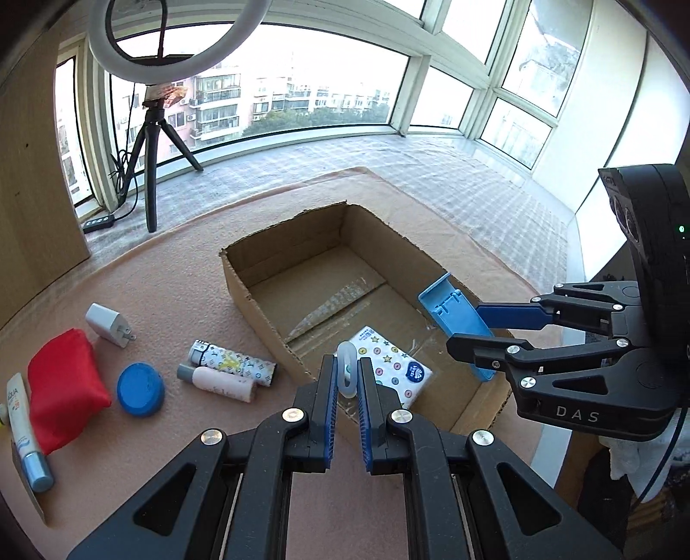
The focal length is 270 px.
1. Estimate the distance that separates the blue round lid at (141, 389) and the patterned tissue pack at (390, 366).
8.6 in
2. Give the depth of the small pink bottle at (219, 383) relative to the camera.
7.4 in
3. What's the distance from my viewpoint to the lighter at (233, 362)?
8.2 in
4. How far is point (546, 223) from me, looking through this camera?
25.8 in
5. Tell me how far it is between the small pink bottle at (219, 383) and the lighter at (233, 362).
1.0 in
6. What's the z-distance of the patterned tissue pack at (390, 366) from the camera?
8.2 in
7. Along the viewing direction, how far away is the stand at (455, 318)?
6.2 in
8. From the camera's point of view, how much farther is point (299, 130) than the blue round lid at (141, 389)?
16.8 in
